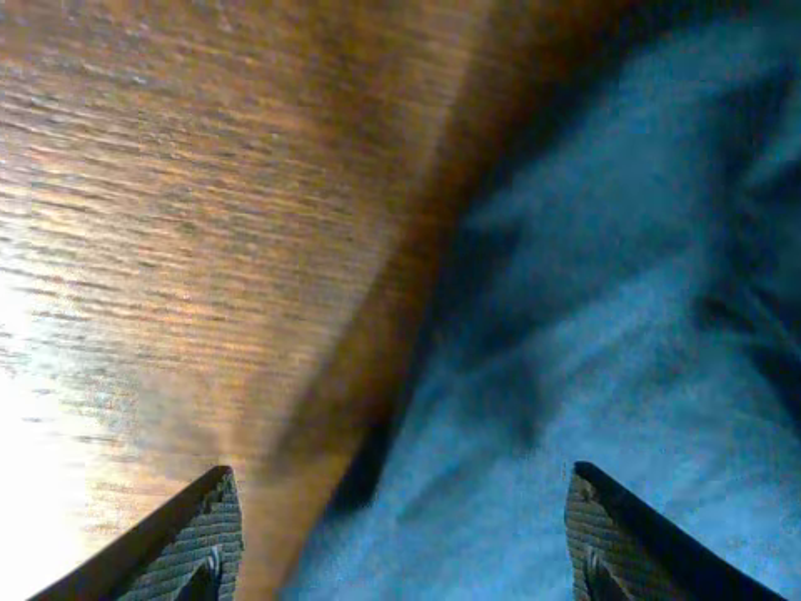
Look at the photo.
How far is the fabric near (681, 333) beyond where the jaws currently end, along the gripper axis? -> 0.5in
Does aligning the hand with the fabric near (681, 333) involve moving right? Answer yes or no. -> Yes
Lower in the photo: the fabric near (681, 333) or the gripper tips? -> The gripper tips
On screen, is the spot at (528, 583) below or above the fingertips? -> Below
